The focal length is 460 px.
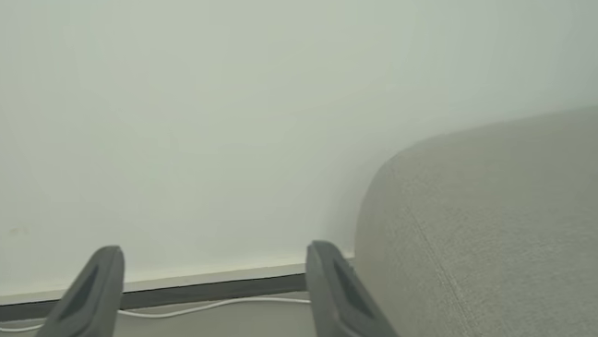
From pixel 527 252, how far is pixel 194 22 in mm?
463

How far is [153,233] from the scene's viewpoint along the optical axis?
762mm

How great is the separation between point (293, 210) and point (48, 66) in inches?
17.14

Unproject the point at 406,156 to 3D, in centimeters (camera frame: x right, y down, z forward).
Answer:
(11.6, -1.3, 55.1)

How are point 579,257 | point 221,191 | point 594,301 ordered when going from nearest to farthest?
point 594,301, point 579,257, point 221,191

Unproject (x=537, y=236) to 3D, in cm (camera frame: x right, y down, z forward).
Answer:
(16.9, 5.0, 36.4)

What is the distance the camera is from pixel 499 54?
2.204ft

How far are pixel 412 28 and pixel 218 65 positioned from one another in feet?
0.84

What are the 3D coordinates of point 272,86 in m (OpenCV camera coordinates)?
(-0.041, -0.116, 0.657)

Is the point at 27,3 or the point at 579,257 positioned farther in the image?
the point at 27,3

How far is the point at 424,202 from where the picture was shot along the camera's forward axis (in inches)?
17.82

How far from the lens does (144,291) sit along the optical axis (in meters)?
0.81

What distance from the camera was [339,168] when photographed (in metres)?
0.73

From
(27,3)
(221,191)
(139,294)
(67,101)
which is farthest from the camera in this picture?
(139,294)

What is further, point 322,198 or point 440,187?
point 322,198

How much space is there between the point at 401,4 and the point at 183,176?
38.6 cm

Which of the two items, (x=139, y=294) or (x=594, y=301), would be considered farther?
(x=139, y=294)

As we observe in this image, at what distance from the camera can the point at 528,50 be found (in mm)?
672

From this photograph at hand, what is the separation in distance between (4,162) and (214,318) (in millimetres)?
450

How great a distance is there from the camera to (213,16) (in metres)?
0.60

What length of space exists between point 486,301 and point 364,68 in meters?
0.40

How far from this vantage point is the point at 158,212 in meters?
0.74

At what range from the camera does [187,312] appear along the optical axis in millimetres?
814
